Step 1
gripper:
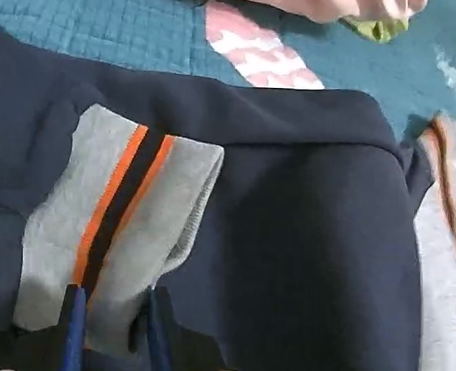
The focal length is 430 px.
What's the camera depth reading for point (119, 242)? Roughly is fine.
~6 inches
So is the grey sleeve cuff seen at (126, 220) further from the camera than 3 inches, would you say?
yep
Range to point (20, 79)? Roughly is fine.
~6 inches
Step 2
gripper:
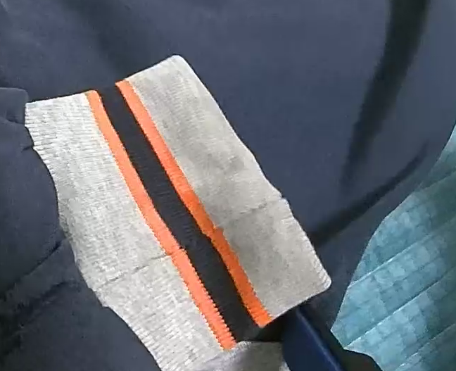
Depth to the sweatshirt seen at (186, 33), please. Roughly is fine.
~6 inches
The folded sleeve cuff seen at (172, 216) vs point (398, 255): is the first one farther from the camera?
nope
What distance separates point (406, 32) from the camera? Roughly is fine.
~8 inches
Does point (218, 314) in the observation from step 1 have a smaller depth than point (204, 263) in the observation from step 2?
nope
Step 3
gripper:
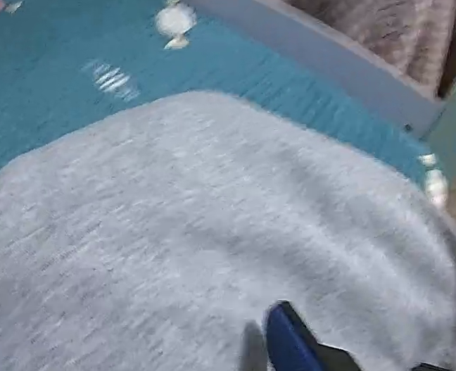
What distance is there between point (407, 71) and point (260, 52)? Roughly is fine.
~12 inches
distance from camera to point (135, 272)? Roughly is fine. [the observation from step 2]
~4 inches
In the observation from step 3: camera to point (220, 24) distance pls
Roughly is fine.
~30 inches
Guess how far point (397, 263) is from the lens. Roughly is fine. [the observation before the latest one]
~6 inches
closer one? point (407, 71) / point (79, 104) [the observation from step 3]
point (79, 104)
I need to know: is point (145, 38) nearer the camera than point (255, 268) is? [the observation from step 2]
nope
